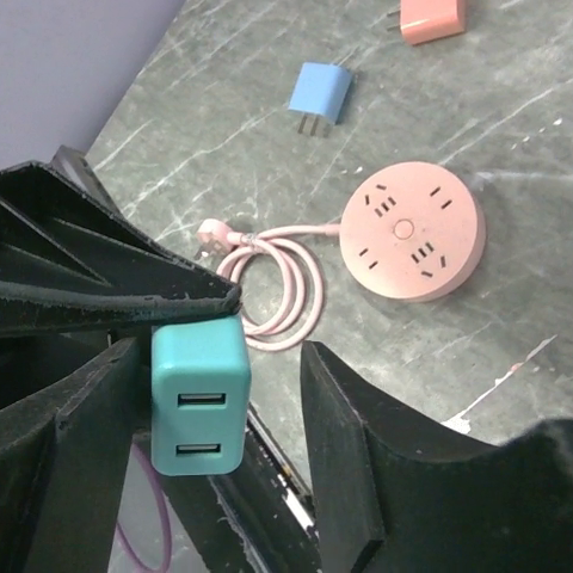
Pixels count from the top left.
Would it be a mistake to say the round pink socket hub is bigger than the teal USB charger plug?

no

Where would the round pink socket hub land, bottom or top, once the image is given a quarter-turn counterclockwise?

top

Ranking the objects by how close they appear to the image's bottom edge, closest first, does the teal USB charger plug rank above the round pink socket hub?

yes

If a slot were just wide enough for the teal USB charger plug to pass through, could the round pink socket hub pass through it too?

no

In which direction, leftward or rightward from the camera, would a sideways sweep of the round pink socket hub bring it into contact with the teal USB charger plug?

leftward

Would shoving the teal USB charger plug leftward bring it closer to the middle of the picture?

no

